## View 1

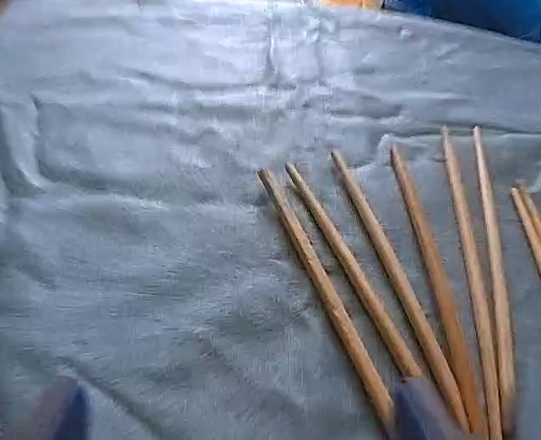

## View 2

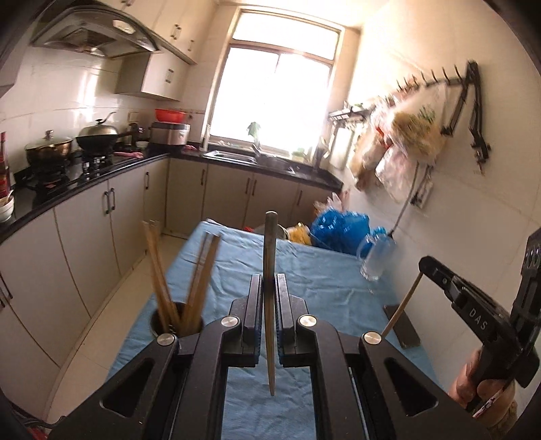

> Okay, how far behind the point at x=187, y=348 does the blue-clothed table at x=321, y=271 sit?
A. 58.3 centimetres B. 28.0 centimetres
A
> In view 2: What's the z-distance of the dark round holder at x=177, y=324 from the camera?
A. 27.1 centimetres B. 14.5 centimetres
A
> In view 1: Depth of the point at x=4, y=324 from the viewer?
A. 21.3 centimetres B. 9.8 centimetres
A
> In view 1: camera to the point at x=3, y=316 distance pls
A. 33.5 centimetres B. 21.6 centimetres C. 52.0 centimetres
B
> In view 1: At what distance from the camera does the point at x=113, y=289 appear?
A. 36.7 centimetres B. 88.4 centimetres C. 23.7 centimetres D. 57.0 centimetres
C
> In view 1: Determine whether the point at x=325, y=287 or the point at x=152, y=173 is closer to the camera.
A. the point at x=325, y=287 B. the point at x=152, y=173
A
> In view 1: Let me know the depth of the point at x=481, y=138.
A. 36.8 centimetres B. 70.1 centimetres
A
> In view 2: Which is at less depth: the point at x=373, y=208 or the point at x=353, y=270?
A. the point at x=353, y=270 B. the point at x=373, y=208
A
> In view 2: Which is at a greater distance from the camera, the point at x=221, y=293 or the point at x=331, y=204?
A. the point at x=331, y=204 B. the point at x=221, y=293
A
